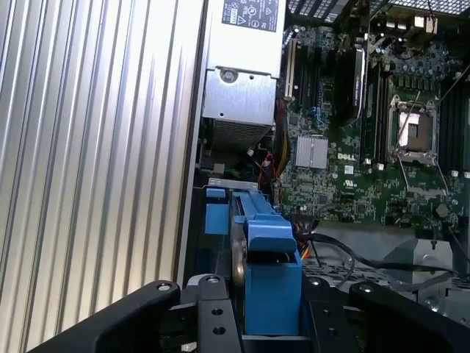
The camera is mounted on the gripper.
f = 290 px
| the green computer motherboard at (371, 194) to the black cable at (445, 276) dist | 14 cm |
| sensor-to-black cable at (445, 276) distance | 30 cm |
